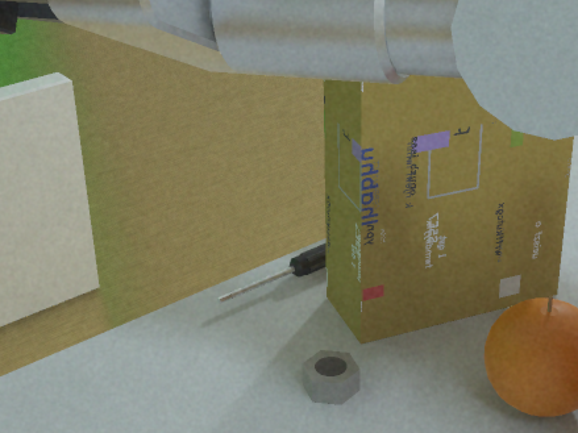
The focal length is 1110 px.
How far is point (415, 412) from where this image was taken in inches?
26.90

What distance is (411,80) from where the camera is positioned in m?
0.663

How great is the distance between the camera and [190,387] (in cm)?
71.2

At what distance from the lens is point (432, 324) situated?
76.0 cm

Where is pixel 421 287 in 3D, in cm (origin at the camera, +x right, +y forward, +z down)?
(8.9, 74.1, 4.8)

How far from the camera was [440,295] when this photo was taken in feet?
2.461

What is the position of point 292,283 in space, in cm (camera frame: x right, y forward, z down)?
(0.3, 81.4, 4.9)

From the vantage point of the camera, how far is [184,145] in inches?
106.59

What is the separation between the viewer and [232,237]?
231.9 centimetres

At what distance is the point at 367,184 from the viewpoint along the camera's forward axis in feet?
2.254

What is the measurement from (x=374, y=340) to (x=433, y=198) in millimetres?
109

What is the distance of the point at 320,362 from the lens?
707mm

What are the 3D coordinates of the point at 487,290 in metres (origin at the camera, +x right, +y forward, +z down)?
(0.137, 0.763, 0.051)
